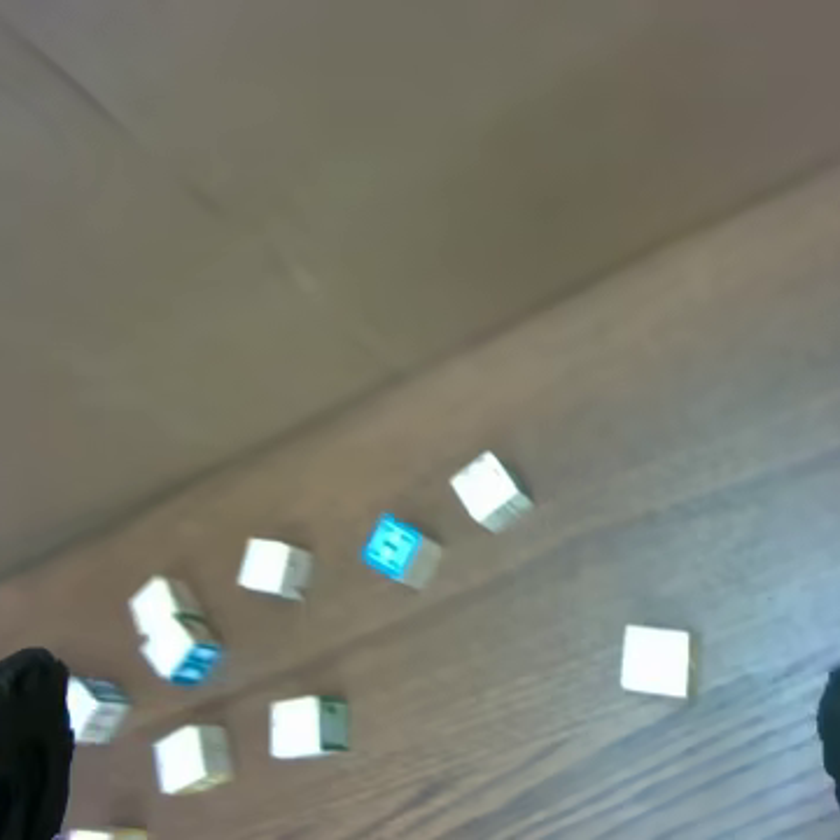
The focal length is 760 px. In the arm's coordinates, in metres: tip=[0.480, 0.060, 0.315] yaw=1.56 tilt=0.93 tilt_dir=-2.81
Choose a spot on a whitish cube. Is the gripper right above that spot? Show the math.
Whitish cube: pixel (192, 754)
Where the gripper would land: (739, 746)
Error right in the image ≈ -0.314 m
Error up in the image ≈ -0.004 m
Image right, in the arm's axes = (cos(yaw), sin(yaw)) = (cos(1.56), sin(1.56)) = (0.011, 1.000)
Image up, in the arm's axes = (-sin(yaw), cos(yaw)) = (-1.000, 0.011)
Move = error right × image right + error up × image up = -0.314 × (0.011, 1.000) + (-0.004) × (-1.000, 0.011) = (0.001, -0.314) m
Target = tip + move = (0.480, 0.060) + (0.001, -0.314) = (0.481, -0.254) m
Length of the move = √(0.001² + (-0.314)²) = 0.314 m
Lined up (within 0.02 m)? 0.314 ≥ 0.02, so no
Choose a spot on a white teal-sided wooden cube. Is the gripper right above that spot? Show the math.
White teal-sided wooden cube: pixel (311, 719)
Where the gripper would land: (739, 746)
Error right in the image ≈ -0.227 m
Error up in the image ≈ 0.015 m
Image right, in the arm's axes = (cos(yaw), sin(yaw)) = (cos(1.56), sin(1.56)) = (0.011, 1.000)
Image up, in the arm's axes = (-sin(yaw), cos(yaw)) = (-1.000, 0.011)
Move = error right × image right + error up × image up = -0.227 × (0.011, 1.000) + 0.015 × (-1.000, 0.011) = (-0.017, -0.227) m
Target = tip + move = (0.480, 0.060) + (-0.017, -0.227) = (0.463, -0.167) m
Length of the move = √((-0.017)² + (-0.227)²) = 0.228 m
Lined up (within 0.02 m)? 0.228 ≥ 0.02, so no
